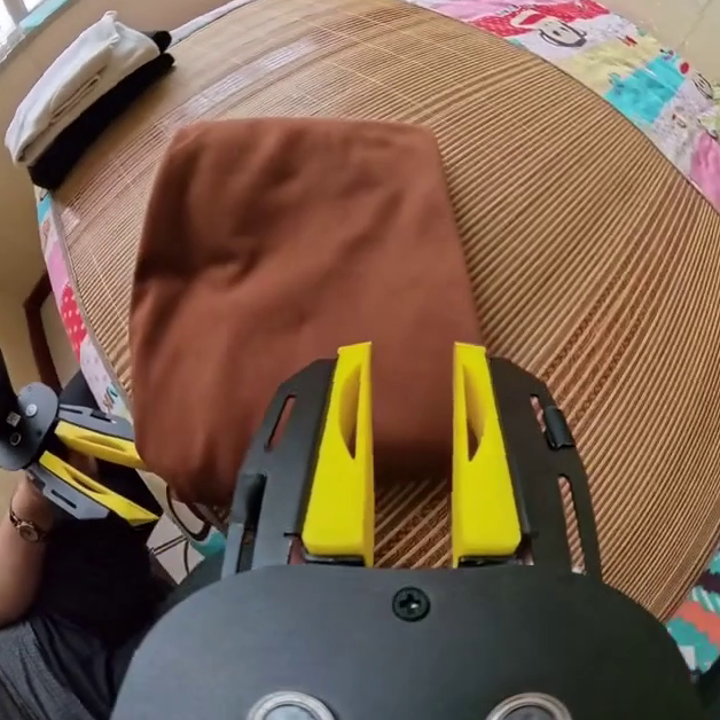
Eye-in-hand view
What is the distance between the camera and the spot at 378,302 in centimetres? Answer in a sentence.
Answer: That's 25.3 centimetres.
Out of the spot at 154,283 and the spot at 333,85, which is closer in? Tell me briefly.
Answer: Should be the spot at 154,283.
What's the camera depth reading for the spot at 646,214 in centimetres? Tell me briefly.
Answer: About 30.8 centimetres from the camera.
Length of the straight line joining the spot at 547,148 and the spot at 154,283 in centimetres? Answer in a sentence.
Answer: It's about 49.6 centimetres.
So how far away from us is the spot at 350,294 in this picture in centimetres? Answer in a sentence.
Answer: It's roughly 25.5 centimetres from the lens.
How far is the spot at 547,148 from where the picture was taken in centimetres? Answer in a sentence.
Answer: Its depth is about 33.2 centimetres.
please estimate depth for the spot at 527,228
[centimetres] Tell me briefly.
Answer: Around 31.2 centimetres.
